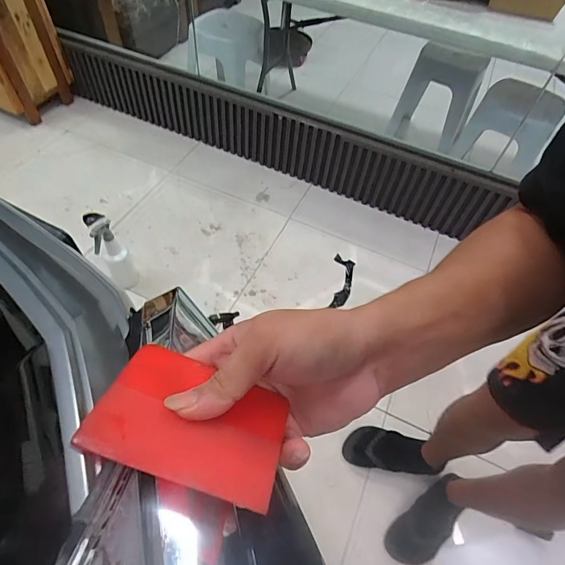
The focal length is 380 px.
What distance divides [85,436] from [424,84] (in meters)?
1.876

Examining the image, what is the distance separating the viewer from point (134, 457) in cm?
19.3

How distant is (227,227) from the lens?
5.047ft

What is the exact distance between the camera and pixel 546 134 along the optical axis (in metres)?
1.450

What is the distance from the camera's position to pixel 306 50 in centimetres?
227.0

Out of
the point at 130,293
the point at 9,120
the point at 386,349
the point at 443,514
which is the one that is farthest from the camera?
the point at 9,120

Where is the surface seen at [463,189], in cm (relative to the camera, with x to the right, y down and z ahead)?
(67.4, -34.6, 142.0)

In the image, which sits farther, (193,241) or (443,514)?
(193,241)

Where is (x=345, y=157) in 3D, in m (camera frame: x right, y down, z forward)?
(0.261, -0.515, 1.564)

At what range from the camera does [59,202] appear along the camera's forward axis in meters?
1.545

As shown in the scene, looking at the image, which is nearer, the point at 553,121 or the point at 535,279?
the point at 535,279

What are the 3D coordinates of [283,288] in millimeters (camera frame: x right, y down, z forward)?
(2, 22, 1404)

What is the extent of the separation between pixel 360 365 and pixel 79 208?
5.428 feet

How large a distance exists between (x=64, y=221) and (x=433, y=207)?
4.917ft

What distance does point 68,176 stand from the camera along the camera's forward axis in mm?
1610

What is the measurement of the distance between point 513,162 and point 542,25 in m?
0.466

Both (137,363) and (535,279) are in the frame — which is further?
(535,279)

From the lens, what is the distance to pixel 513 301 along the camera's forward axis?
0.297m

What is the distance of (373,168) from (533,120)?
1.937 ft

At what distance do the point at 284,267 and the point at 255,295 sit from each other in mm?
158

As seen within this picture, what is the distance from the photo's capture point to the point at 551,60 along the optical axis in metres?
1.096

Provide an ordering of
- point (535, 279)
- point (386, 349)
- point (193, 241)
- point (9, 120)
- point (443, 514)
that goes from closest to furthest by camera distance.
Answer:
point (386, 349), point (535, 279), point (443, 514), point (193, 241), point (9, 120)

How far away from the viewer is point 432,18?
1.153 m
